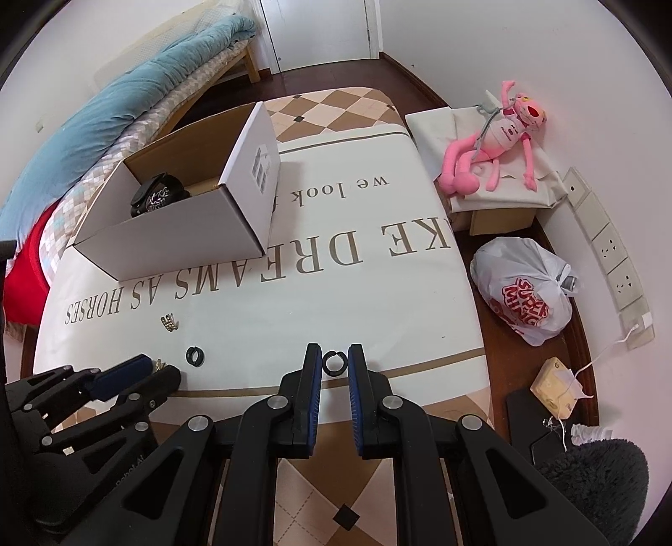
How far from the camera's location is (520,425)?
0.425 meters

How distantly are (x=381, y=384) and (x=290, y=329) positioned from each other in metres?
0.082

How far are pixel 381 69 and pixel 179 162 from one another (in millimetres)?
1999

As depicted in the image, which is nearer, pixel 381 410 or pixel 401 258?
pixel 381 410

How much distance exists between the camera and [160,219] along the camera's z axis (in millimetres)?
134

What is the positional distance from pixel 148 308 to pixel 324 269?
6.11 inches

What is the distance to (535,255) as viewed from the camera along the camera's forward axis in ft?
1.497

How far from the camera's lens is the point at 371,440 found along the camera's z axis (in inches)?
2.51

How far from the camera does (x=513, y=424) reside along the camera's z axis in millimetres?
433

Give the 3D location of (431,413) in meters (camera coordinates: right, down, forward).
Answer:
(0.054, 0.071, 0.123)

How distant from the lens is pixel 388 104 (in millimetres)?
275

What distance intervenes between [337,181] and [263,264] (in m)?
0.097

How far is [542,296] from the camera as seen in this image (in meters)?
0.382

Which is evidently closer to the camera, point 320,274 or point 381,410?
point 381,410

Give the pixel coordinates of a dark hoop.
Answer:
[335, 362]

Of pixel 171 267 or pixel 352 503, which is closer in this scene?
pixel 352 503

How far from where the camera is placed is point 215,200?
129mm

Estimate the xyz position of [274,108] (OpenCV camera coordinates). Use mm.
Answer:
(-86, -256, 306)
